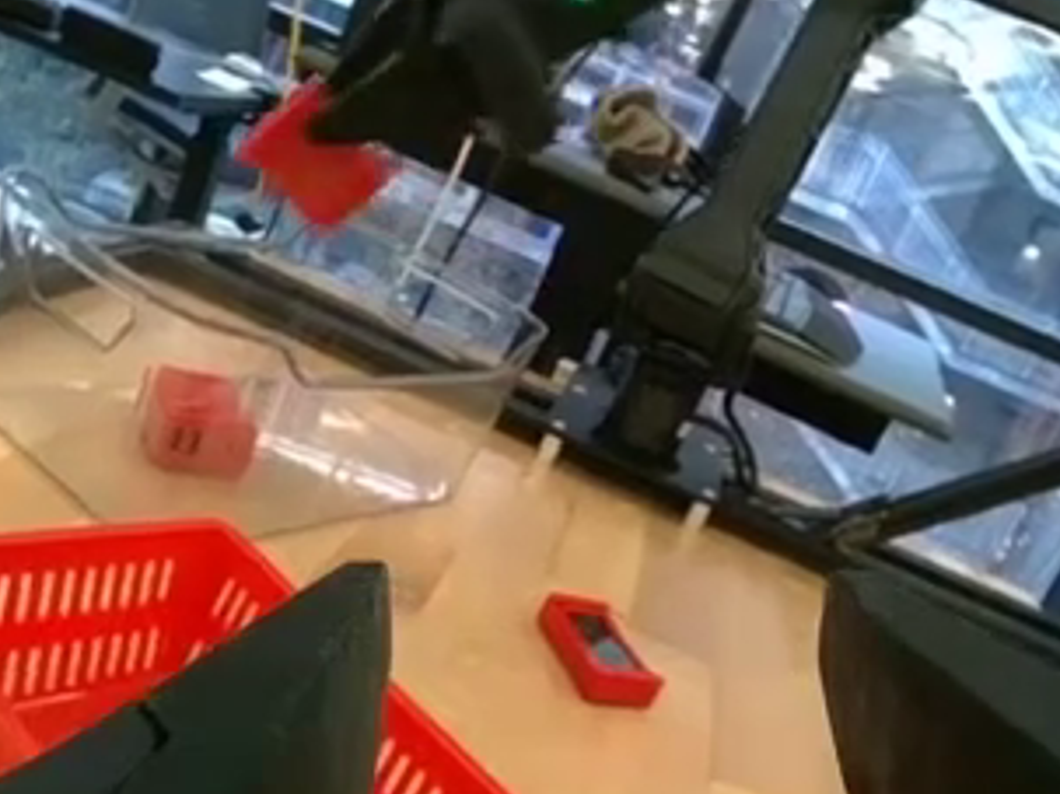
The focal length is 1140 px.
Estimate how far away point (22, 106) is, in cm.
348.3
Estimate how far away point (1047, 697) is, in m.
0.076
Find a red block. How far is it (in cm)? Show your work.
Position in the image: (201, 435)
Opposite edges: (144, 414), (258, 433)
Size in pixels = sqrt((258 - 144)**2 + (433 - 414)**2) = 116 px
True size ~ 4.8 cm
Depth = focal length * true size / size in pixels = 1140 * 4.8 / 116 = 47.2 cm
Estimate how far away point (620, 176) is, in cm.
121.0
